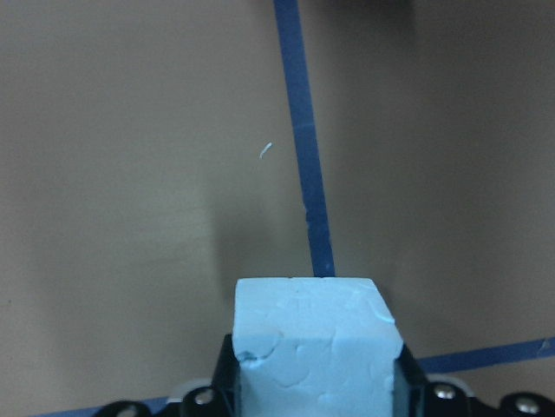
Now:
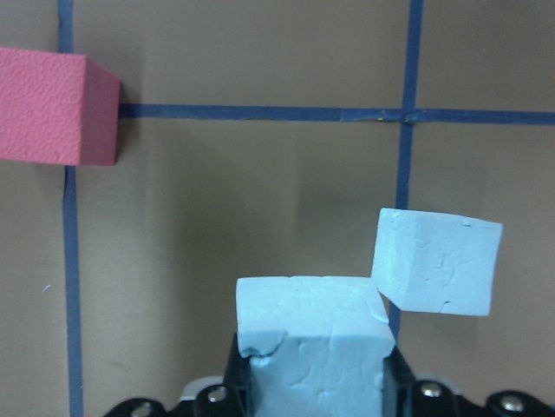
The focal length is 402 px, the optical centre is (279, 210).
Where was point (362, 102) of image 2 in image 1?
out of view
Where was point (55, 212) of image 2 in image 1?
[263, 15]
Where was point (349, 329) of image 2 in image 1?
moved
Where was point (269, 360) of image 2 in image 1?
moved
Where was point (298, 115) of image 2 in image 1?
out of view
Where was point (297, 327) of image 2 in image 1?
moved
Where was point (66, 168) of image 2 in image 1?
out of view
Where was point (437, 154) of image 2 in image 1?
out of view
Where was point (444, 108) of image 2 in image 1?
out of view
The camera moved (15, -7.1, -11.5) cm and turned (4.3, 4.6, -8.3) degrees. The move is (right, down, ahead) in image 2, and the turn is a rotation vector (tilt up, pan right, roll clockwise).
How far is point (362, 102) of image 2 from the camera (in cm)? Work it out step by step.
Match in image 1: out of view, so can't triangulate
Depth by eye ≈ 29.6 cm
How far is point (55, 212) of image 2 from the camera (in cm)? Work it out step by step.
Match in image 1: (263, 15)
Lens distortion: small
With the camera's turn undone = (263, 15) rotated by (-4.3, -4.6, 8.3) degrees = (257, 48)
Shift in x = 257 - 55 = 202 px
Pixels from centre = 257 - 279 = -22 px
Depth = (focal length * move right - pixels from centre * move ahead) / shift = (402 * 15 - (-22) * (-11.5)) / 202 = (6030 - 253) / 202 = 5777 / 202 = 28.6 cm
